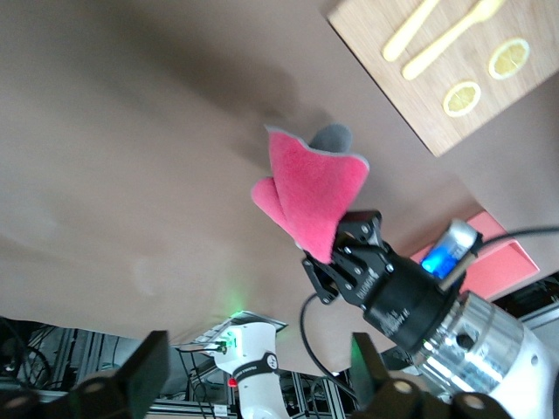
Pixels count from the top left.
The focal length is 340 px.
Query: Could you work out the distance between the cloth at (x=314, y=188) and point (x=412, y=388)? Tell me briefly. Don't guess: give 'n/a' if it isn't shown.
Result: Estimated: 232 millimetres.
